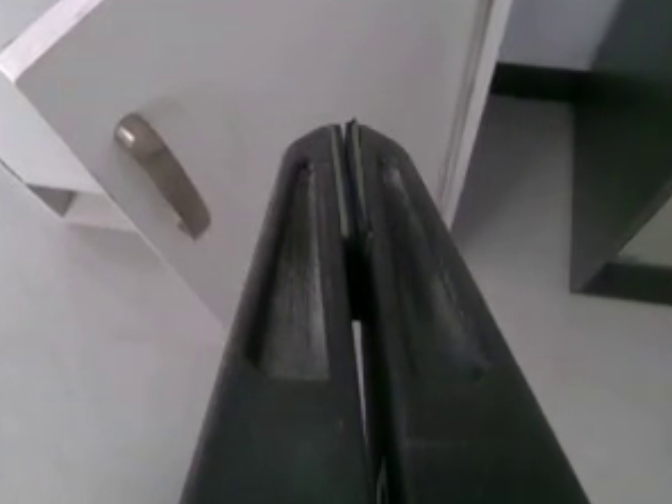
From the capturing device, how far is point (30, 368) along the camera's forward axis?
42.84 inches

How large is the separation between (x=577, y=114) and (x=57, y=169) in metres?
0.738

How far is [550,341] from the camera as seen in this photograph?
105.1cm

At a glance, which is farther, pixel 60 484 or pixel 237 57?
pixel 60 484

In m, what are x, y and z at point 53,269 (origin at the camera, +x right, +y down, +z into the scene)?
(-0.434, 0.025, 1.130)

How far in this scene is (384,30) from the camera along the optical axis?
0.417 m

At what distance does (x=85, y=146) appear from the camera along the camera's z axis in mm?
266

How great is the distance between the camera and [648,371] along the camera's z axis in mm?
1032

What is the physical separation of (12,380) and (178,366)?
0.246 meters

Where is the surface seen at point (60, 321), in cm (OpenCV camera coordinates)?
(-41.3, 10.2, 110.6)

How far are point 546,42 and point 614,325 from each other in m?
0.402

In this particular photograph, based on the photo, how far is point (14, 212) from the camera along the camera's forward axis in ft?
3.802

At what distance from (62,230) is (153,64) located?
947 millimetres

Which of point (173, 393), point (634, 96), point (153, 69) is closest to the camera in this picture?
point (153, 69)

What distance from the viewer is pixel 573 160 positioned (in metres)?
1.102

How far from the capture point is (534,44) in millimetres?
1056

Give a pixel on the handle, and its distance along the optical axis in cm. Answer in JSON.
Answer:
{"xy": [162, 175], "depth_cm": 30.3}

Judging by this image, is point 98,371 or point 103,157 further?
point 98,371
